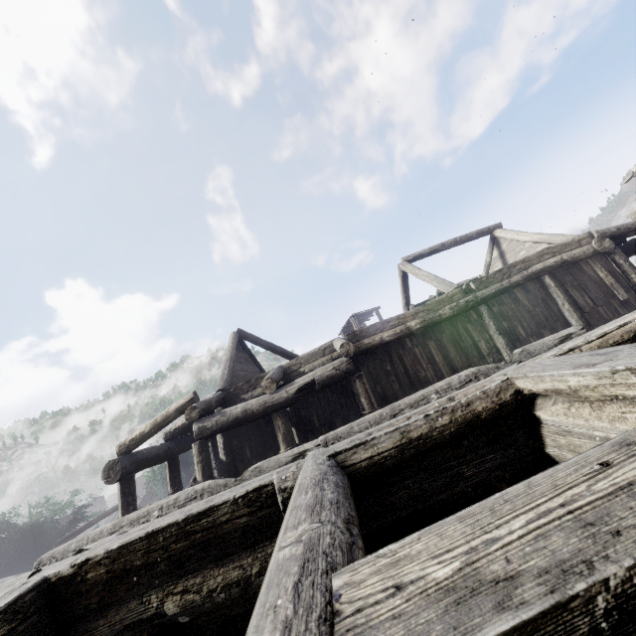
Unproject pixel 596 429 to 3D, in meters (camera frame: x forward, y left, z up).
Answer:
(2.02, -1.77, -0.71)

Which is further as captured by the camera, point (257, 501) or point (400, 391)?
point (400, 391)

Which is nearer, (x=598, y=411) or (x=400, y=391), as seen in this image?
(x=598, y=411)

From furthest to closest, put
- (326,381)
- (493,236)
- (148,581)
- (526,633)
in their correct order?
1. (493,236)
2. (326,381)
3. (148,581)
4. (526,633)

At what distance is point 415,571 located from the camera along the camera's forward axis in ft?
2.50

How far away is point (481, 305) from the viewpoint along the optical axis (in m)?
10.5

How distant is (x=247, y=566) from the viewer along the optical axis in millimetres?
2467

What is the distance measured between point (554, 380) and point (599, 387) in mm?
338

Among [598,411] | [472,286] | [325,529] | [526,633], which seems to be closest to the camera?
[526,633]

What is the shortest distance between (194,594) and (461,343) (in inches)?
387

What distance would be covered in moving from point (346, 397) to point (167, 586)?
8.08 meters

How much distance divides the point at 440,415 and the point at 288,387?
613 centimetres

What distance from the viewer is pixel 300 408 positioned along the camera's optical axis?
10359mm

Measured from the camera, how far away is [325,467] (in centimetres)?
222

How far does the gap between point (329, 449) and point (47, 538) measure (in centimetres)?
4314

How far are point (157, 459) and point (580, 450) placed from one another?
10.8 metres

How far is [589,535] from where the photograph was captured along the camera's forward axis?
2.12 ft

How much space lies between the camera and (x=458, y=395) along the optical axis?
2.76 meters

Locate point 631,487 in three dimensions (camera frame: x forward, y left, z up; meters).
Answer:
(0.73, -0.72, -0.39)

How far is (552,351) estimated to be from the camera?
2.85 meters

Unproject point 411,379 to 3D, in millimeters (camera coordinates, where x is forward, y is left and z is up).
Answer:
(10266, -3032, -1973)

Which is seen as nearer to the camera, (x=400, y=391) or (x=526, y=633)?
(x=526, y=633)

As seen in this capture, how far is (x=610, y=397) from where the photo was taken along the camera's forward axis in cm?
183
